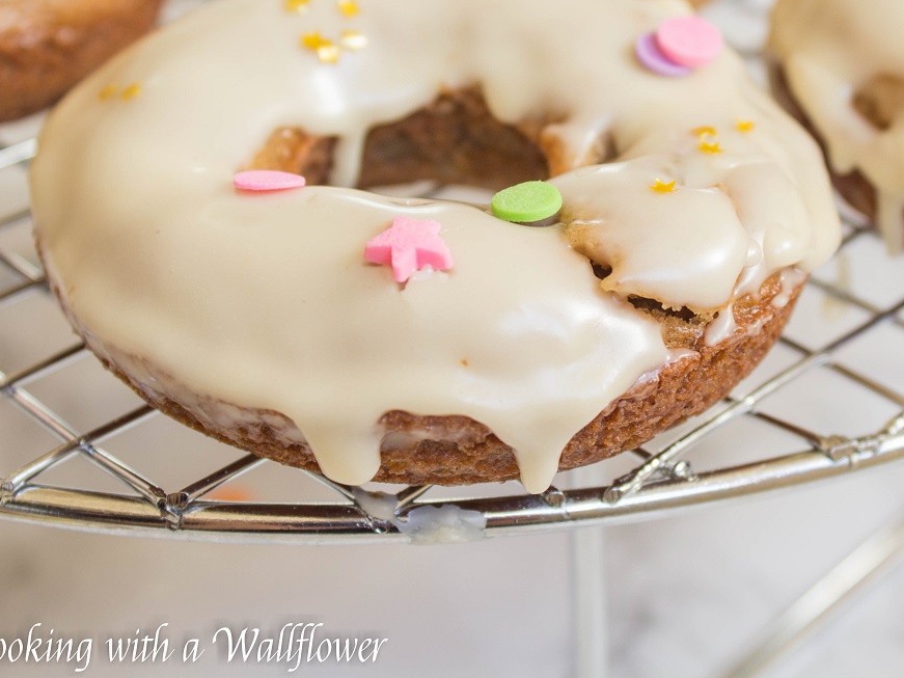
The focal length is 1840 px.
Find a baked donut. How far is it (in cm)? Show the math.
Location: (495, 286)
Edges: (37, 218), (831, 225)
Apparent span = √((831 - 37)² + (225 - 218)²) = 794 px
True span ≈ 7.8 cm
Distance from the camera = focal length × true span / apparent span = 1840 × 7.8 / 794 = 18.1 cm
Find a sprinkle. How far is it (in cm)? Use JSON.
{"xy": [409, 248], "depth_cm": 17.2}
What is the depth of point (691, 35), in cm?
20.7
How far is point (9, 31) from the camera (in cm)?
22.4
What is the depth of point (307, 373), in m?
0.170
